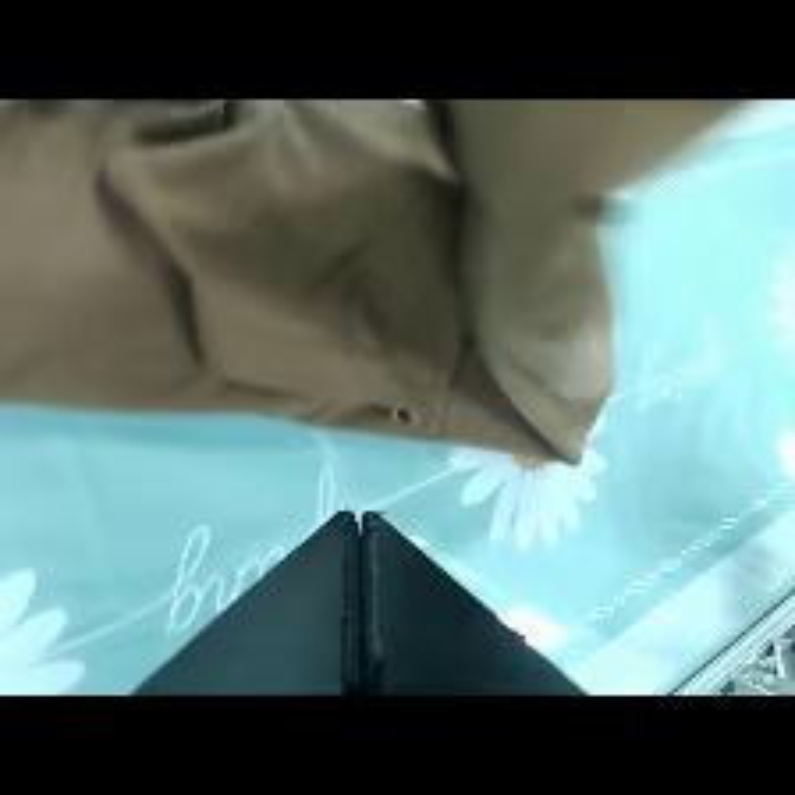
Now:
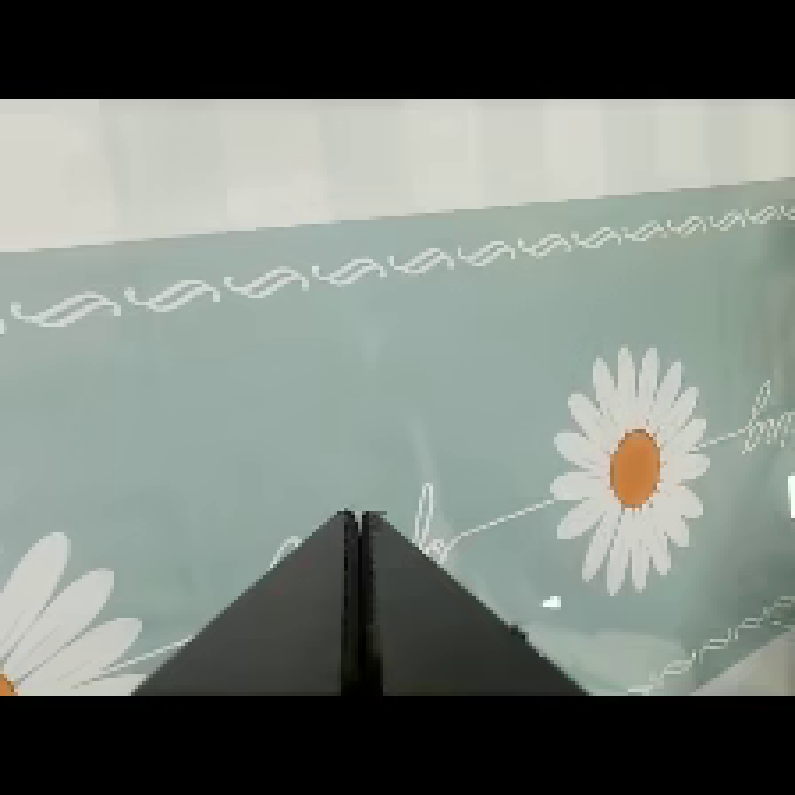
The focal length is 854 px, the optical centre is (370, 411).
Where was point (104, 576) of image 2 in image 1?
[29, 578]
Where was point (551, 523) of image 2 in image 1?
[454, 491]
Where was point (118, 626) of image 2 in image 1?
[47, 620]
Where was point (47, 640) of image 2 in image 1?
out of view
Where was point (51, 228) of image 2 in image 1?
out of view
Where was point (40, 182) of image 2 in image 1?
out of view
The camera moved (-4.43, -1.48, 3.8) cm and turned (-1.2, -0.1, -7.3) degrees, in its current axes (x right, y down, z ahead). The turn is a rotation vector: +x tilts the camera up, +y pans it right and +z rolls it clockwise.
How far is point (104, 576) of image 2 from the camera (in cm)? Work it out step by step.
Match in image 1: (29, 578)
Lens distortion: small
Without the rotation = (29, 578) rotated by (1.2, 0.1, 7.3) degrees = (15, 515)
Disparity in x = 15 - 104 = -89 px
Pixels from centre = 15 - 370 = -355 px
Depth = (focal length * move right - pixels from centre * move ahead) / disparity = (854 * (-4.43) - (-355) * 3.8) / (-89) = (-3783.22 - (-1349)) / (-89) = -2434.22 / (-89) = 27.4 cm
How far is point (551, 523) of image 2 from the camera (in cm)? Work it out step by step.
Match in image 1: (454, 491)
Lens distortion: small
Without the rotation = (454, 491) rotated by (1.2, 0.1, 7.3) degrees = (446, 483)
Disparity in x = 446 - 551 = -105 px
Pixels from centre = 446 - 370 = 76 px
Depth = (focal length * move right - pixels from centre * move ahead) / disparity = (854 * (-4.43) - 76 * 3.8) / (-105) = (-3783.22 - 288.8) / (-105) = -4072.02 / (-105) = 38.8 cm
